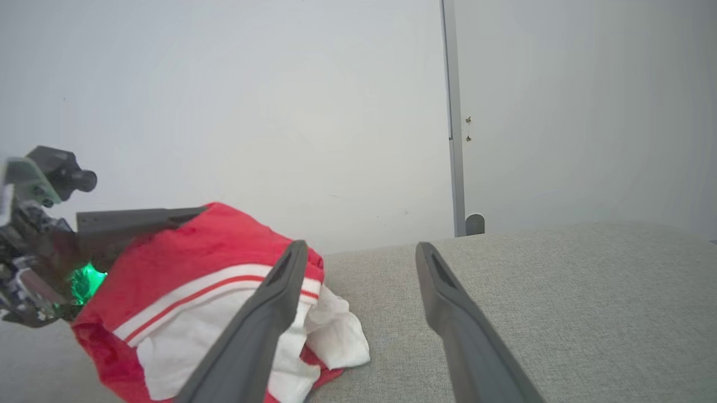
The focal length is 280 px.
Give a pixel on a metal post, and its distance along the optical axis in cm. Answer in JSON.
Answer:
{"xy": [453, 122], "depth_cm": 57.2}

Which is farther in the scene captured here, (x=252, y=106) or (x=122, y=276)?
(x=252, y=106)

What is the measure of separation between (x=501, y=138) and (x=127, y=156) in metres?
0.841

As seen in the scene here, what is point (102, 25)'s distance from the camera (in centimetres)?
53.5

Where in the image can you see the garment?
(213, 280)

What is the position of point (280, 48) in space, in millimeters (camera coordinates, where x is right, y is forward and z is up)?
(-148, 532, 296)

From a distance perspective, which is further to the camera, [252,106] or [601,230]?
[252,106]

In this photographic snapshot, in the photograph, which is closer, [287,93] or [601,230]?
[601,230]

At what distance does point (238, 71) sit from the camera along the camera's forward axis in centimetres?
54.9

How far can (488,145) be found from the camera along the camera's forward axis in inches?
24.61

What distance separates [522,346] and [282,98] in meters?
0.549

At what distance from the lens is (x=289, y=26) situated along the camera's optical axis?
520 mm

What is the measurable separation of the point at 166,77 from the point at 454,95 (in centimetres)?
58.6

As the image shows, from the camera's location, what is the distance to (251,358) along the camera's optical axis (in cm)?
6.6

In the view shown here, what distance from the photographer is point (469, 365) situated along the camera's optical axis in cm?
6.3

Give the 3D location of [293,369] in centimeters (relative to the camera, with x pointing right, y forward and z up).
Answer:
(-4.5, 19.8, -11.9)

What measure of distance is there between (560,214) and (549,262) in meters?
0.455

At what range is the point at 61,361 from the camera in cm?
31.0

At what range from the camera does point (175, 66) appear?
1.816 feet
